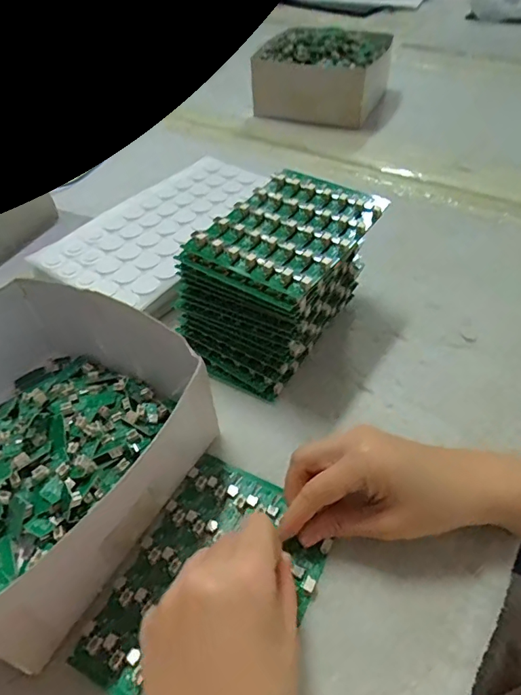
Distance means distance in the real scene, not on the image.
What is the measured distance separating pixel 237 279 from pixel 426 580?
25.2 cm

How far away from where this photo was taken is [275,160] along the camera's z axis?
2.350ft

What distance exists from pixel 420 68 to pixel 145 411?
95.9 centimetres

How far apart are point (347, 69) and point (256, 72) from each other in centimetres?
15.6

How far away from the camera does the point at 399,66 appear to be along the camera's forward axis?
0.973 metres

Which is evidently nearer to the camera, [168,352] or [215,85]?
[168,352]

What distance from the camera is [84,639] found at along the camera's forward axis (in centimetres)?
29.0

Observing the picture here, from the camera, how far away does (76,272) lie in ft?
1.630

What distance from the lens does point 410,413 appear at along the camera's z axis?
40.9 cm

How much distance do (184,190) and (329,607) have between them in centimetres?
49.6

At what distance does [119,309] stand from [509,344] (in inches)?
14.29

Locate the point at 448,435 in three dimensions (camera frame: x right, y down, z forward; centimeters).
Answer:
(15.9, 7.4, 40.1)

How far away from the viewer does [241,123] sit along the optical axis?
825mm

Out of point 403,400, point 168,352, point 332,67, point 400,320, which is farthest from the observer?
point 332,67

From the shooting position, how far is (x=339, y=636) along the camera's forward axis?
0.292m

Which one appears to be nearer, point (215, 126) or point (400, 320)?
point (400, 320)

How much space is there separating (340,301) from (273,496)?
0.202 meters

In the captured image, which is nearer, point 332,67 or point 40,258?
point 40,258

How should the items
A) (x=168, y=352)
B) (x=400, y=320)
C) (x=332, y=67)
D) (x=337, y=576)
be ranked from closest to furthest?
(x=337, y=576) → (x=168, y=352) → (x=400, y=320) → (x=332, y=67)

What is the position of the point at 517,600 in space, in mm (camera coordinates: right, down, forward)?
(263, 259, 486)

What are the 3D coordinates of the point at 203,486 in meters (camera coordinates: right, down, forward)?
(-0.043, 0.105, 0.358)

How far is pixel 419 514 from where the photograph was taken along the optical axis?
0.292m

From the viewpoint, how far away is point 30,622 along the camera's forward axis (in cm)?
25.4
